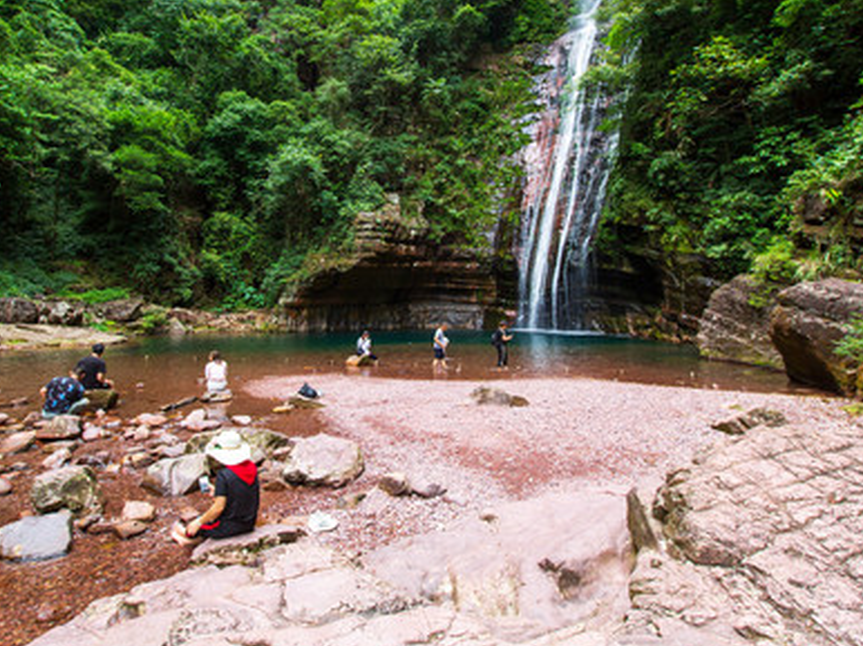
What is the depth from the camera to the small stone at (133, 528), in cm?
427.1
